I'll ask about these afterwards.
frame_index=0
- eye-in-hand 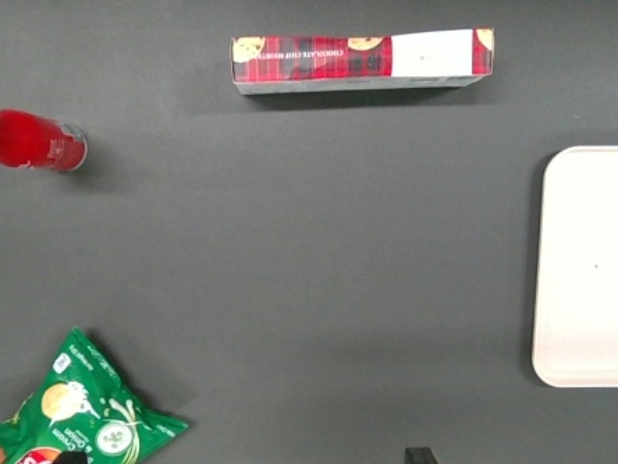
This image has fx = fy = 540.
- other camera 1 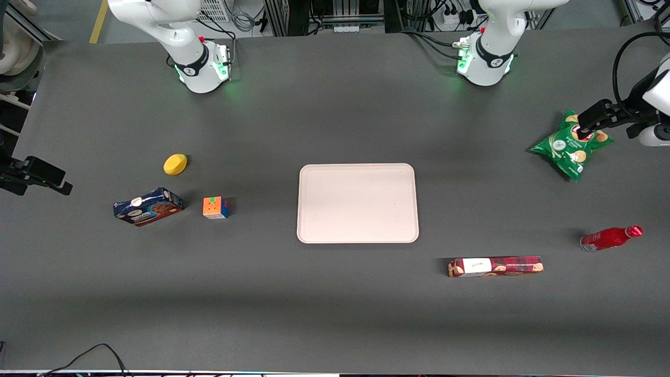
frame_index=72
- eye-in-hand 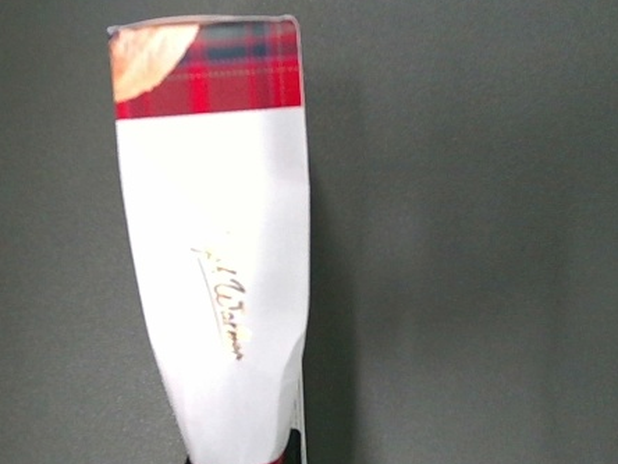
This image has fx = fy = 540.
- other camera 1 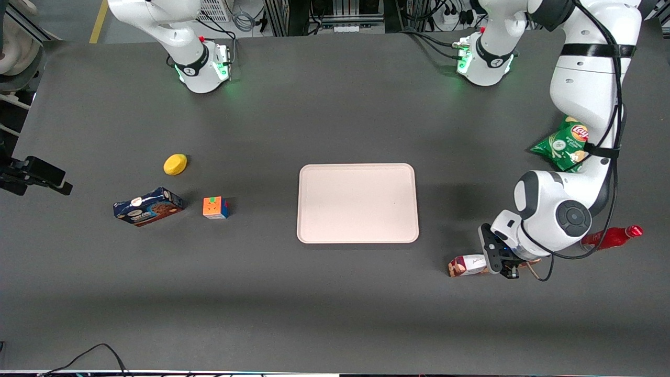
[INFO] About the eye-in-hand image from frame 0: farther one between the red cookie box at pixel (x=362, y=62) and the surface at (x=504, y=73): The surface at (x=504, y=73).
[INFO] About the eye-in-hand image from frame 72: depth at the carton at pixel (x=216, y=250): 10.6 centimetres.
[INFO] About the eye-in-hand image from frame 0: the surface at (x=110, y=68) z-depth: 57.7 centimetres.
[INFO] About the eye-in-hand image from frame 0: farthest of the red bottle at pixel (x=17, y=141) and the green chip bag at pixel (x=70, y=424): The green chip bag.
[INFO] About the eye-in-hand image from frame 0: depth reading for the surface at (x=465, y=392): 62.9 centimetres.
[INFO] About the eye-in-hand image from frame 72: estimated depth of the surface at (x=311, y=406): 20.3 centimetres.
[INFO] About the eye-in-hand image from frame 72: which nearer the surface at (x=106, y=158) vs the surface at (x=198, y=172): The surface at (x=198, y=172).
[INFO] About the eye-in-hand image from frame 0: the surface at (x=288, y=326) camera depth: 61.3 centimetres.
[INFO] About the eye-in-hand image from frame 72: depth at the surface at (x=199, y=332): 10.7 centimetres.
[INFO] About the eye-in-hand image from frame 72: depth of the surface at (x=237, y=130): 10.5 centimetres.
